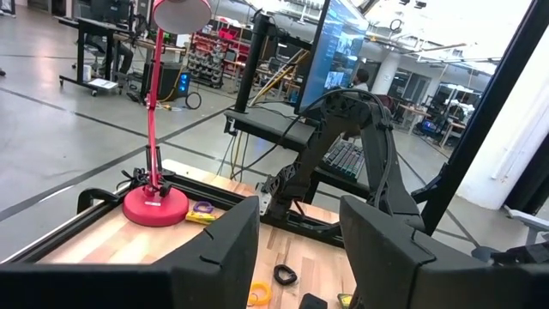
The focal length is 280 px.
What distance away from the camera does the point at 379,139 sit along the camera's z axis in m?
0.431

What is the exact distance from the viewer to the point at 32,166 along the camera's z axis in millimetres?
2159

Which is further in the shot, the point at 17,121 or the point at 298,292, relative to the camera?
the point at 17,121

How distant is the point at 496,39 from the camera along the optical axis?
14.357 ft

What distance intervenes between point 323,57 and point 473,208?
394.6cm

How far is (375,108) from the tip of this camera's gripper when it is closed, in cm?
39.2

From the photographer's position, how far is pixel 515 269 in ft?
0.126

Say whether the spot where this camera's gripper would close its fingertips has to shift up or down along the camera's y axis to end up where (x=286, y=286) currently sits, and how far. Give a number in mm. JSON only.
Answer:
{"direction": "down", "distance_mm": 242}

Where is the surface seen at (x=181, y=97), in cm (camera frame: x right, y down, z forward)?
(-173.3, -108.6, 503.5)

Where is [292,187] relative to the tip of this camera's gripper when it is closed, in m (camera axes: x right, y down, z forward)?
(0.030, 0.056, 0.580)

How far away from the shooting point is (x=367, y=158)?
436 mm

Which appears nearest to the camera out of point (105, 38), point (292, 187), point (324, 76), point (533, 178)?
point (292, 187)

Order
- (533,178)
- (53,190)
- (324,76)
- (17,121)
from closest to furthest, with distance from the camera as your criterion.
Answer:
(324,76), (53,190), (17,121), (533,178)

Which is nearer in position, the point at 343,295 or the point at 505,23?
the point at 343,295

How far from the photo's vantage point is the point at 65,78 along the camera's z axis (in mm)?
4183

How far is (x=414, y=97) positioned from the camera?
16.798ft

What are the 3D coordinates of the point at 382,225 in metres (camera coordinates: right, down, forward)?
(0.030, 0.019, 0.079)

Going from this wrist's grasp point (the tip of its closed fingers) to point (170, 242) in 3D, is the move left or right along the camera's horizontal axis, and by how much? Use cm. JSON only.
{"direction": "left", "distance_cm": 23.5}

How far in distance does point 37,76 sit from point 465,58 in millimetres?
6777

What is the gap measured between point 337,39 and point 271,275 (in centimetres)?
90.3

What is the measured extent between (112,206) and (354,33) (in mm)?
1159

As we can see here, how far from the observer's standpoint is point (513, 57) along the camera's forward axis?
53.7cm

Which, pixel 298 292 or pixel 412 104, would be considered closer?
pixel 298 292

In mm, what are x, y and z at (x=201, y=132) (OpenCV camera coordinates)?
(-1048, -341, 3847)

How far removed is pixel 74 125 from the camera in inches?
117.88

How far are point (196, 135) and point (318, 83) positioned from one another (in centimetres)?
292.7

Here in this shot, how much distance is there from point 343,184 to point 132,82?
15.257 feet
